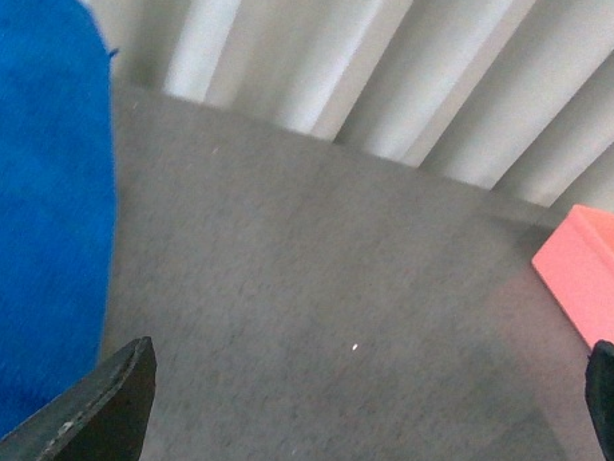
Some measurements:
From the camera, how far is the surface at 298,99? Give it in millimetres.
The depth is 719mm.
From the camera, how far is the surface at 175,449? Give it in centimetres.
34.1cm from the camera.
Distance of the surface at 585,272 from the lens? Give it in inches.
Estimated at 26.5in.
